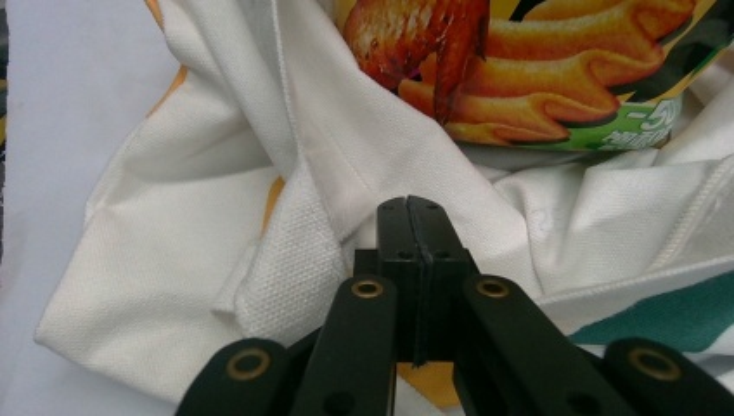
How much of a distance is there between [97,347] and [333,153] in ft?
0.308

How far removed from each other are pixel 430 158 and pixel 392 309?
6.2 cm

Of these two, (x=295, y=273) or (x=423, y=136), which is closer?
(x=295, y=273)

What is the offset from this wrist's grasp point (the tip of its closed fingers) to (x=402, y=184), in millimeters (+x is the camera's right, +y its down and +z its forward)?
(2, -15, 8)

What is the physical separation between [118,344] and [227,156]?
74 mm

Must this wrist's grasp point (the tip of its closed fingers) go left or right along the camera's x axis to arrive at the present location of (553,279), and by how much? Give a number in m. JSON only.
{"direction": "right", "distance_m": 0.049}

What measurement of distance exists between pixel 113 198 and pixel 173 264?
0.044 m

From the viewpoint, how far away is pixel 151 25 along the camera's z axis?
22.1 centimetres

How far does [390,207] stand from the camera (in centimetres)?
10.7

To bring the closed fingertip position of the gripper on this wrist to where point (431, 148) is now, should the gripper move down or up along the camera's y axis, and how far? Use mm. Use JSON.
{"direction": "up", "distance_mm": 26}

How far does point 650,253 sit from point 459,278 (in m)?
0.075

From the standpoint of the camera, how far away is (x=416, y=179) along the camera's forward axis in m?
0.120

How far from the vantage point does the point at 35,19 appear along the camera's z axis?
0.735ft

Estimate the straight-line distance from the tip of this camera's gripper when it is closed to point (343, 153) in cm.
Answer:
3.1

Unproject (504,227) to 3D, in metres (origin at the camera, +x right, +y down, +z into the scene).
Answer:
(0.044, 0.006, 0.120)

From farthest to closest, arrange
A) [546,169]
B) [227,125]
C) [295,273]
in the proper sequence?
[546,169], [227,125], [295,273]

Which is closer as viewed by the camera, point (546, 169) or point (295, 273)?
point (295, 273)

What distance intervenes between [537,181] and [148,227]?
15.3 centimetres

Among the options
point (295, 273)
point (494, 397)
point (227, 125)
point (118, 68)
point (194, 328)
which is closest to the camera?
point (494, 397)

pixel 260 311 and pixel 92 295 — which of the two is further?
pixel 92 295

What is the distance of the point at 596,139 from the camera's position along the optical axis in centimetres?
13.0

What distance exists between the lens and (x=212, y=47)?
0.375 ft

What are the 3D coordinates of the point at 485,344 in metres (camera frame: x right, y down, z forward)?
(0.020, 0.023, 0.062)

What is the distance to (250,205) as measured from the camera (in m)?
0.147

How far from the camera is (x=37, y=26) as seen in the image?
0.726 feet

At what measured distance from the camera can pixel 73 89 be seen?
19.6 cm

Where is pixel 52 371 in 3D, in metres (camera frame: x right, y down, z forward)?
(-0.109, 0.056, 0.129)
